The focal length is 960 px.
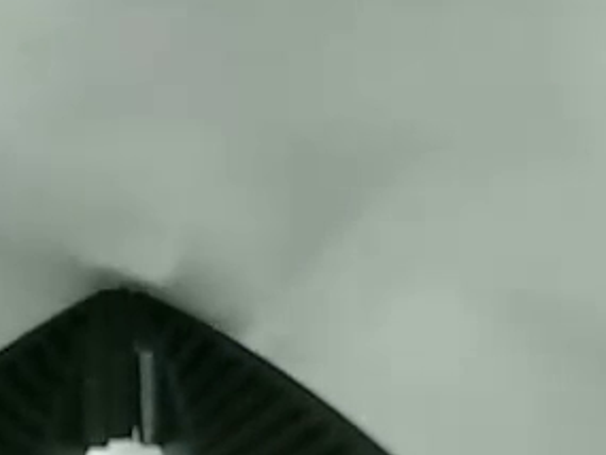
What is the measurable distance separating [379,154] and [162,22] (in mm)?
38

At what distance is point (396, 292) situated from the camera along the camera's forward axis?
153 mm

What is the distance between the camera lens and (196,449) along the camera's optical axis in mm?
122

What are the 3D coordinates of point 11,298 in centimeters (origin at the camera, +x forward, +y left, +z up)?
(14.2, 4.4, -1.1)

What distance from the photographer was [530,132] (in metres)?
0.147

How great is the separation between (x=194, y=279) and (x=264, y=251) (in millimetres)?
11

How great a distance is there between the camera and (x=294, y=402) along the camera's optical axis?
0.127 metres

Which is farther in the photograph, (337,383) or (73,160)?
(337,383)

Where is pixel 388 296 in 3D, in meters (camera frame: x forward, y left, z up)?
(0.153, -0.013, -0.011)

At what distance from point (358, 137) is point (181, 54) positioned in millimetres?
29

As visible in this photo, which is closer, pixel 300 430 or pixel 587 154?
pixel 300 430

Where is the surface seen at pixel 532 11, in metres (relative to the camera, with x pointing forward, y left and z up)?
(0.139, -0.032, 0.031)

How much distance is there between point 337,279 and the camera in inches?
5.93

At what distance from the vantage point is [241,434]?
0.123m

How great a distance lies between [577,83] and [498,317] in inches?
1.52

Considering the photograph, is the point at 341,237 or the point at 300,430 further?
the point at 341,237

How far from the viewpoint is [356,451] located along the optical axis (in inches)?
4.71

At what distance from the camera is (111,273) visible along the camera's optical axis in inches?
5.64

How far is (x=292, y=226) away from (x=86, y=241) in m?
0.031

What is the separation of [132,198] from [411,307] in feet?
0.156

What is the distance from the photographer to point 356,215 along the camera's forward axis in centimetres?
14.7
